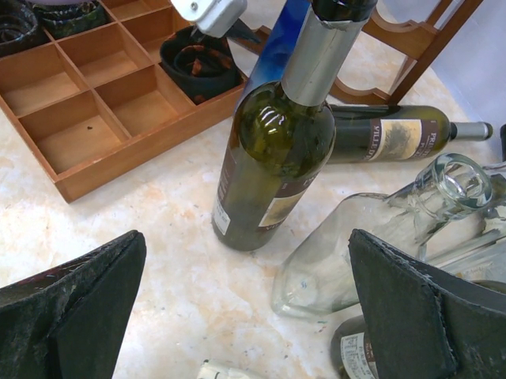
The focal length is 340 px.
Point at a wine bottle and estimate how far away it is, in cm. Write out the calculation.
Position in the image: (282, 132)
Edge pixels: (240, 105), (334, 133)
Apparent size = √((334 − 240)² + (133 − 105)²) = 98 px
True size ≈ 6.7 cm
Depth = focal length × true size / apparent size = 340 × 6.7 / 98 = 23.2 cm
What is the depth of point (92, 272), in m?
0.100
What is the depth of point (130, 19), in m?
0.449
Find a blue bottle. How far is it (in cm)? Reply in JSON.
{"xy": [269, 69], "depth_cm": 42.8}
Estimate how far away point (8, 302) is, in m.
0.073
